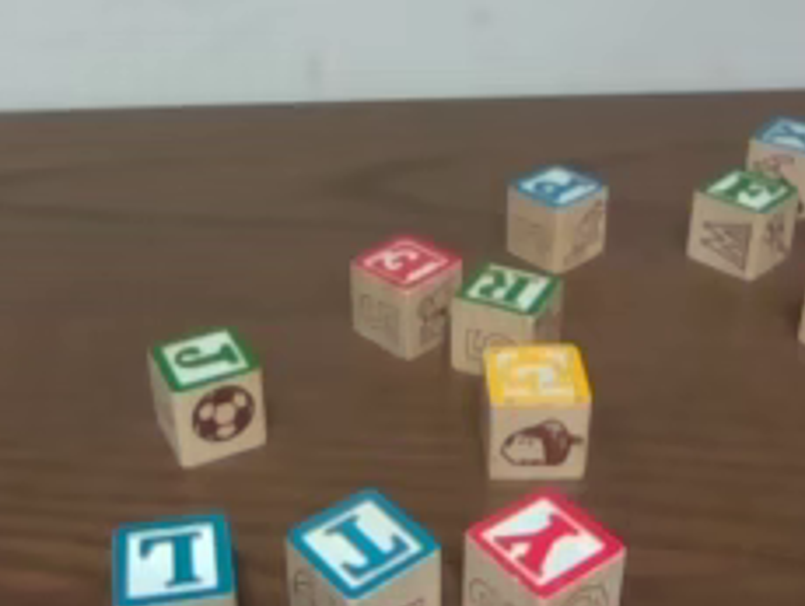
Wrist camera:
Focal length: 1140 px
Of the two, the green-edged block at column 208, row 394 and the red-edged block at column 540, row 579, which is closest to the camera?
The red-edged block.

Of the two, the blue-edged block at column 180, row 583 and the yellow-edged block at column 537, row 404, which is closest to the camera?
The blue-edged block.

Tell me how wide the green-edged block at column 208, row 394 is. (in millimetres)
About 34 millimeters.

